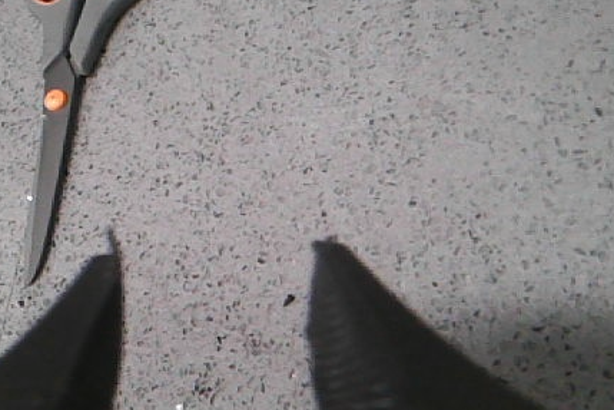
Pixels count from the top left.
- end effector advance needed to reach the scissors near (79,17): 0.230 metres
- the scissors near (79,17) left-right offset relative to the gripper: 0.064 metres to the left
